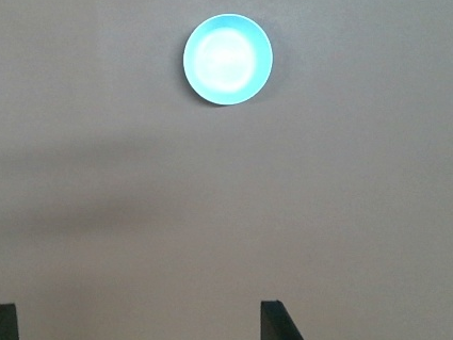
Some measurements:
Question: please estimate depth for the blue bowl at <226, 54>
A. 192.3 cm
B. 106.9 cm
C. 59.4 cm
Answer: C. 59.4 cm

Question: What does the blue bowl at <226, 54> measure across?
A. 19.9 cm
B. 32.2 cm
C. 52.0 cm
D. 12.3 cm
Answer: D. 12.3 cm

